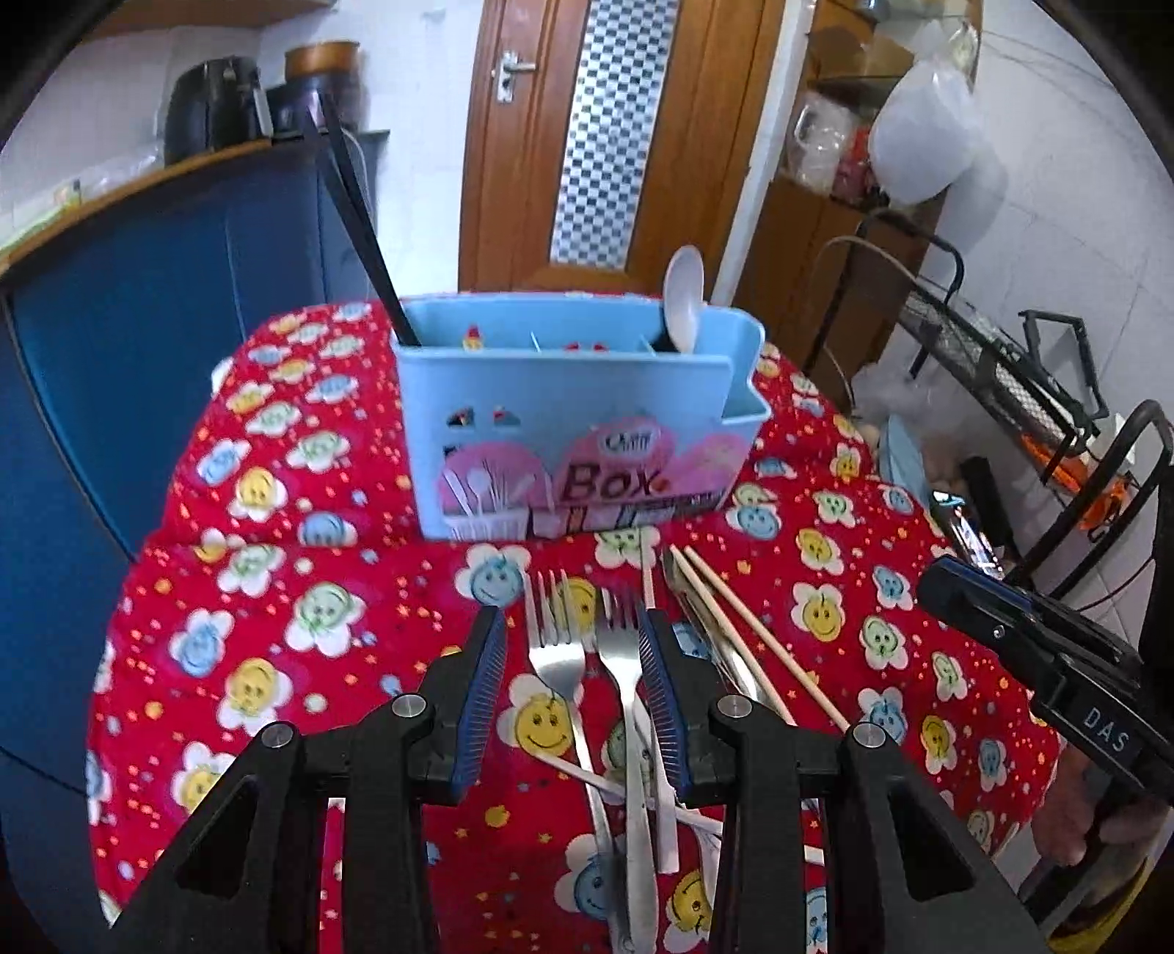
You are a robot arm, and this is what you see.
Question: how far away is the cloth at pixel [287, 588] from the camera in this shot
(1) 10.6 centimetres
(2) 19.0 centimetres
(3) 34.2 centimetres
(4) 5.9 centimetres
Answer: (2) 19.0 centimetres

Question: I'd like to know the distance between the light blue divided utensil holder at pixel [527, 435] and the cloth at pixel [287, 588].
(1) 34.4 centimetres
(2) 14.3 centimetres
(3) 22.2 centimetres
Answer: (2) 14.3 centimetres

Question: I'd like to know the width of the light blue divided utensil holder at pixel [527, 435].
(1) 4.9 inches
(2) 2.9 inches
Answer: (1) 4.9 inches

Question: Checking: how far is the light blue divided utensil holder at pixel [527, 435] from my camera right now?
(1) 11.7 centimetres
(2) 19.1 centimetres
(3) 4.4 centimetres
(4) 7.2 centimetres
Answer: (2) 19.1 centimetres

